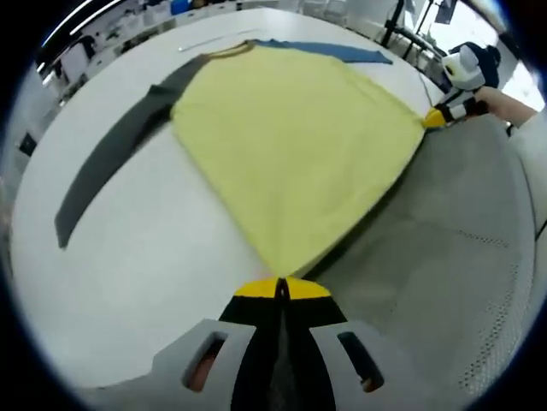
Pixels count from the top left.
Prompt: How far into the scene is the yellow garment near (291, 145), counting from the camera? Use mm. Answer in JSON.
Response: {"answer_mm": 191}

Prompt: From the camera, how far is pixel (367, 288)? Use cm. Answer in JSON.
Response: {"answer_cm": 14.5}

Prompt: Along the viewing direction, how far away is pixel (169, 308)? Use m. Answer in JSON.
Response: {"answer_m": 0.119}

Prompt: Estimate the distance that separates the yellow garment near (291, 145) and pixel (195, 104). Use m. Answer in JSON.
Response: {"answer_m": 0.152}

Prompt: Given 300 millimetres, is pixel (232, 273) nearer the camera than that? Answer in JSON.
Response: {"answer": true}

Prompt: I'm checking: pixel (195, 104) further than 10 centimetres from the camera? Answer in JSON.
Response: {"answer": true}

